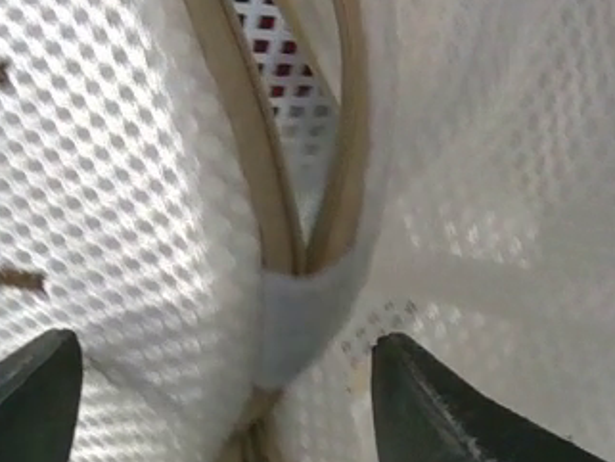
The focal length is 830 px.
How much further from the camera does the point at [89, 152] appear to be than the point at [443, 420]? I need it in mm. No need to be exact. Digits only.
37
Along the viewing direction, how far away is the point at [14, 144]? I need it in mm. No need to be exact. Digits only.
145
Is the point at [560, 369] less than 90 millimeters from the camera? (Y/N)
N.
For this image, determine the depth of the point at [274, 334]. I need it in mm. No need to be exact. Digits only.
136
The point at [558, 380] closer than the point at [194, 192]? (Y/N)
N.
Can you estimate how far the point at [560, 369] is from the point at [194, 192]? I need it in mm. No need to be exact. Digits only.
72
